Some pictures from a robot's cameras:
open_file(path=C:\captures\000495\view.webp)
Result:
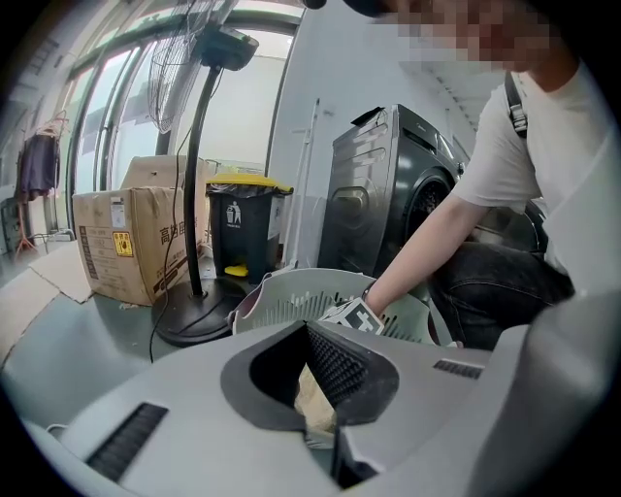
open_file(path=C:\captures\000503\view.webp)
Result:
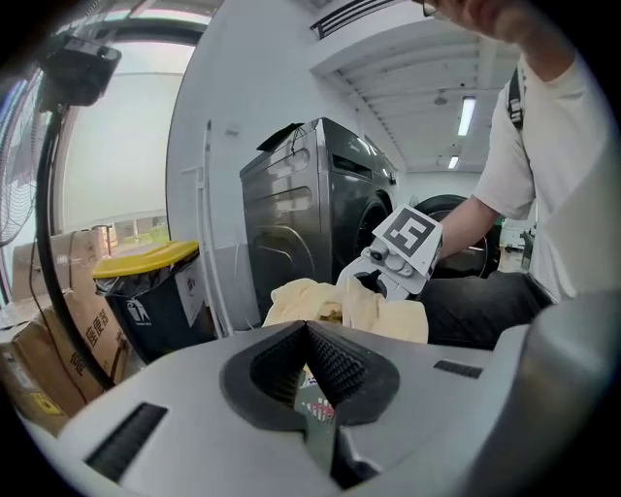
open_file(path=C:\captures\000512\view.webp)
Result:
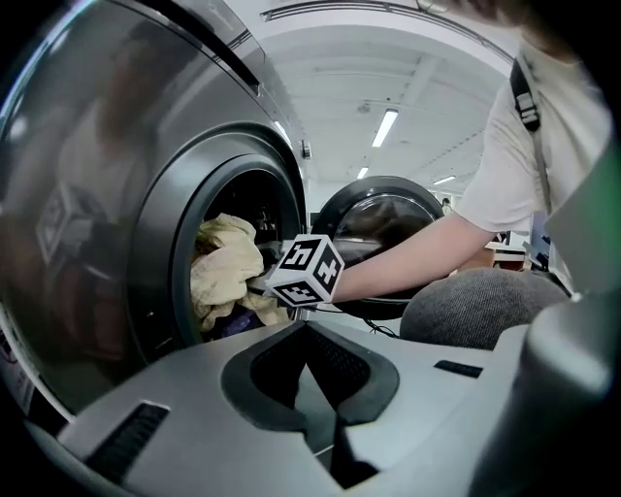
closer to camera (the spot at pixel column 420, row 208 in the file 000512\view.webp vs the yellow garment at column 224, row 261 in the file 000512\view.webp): yellow garment at column 224, row 261 in the file 000512\view.webp
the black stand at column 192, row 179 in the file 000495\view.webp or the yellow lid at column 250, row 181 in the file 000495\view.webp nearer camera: black stand
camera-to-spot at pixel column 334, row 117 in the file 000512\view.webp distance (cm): 218
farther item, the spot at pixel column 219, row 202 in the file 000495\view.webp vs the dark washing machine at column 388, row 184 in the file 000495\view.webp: spot at pixel column 219, row 202 in the file 000495\view.webp
